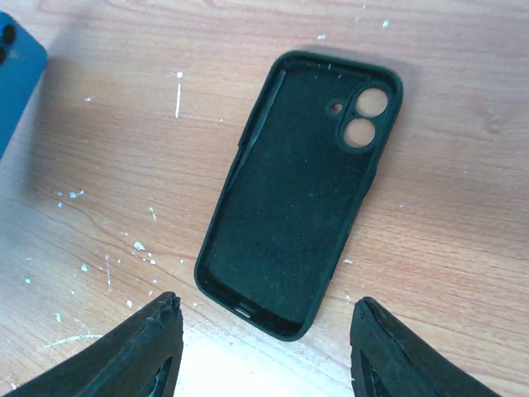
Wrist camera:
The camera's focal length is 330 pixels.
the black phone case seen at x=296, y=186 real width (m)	0.08
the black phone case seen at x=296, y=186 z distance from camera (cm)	18
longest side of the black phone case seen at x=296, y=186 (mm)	153
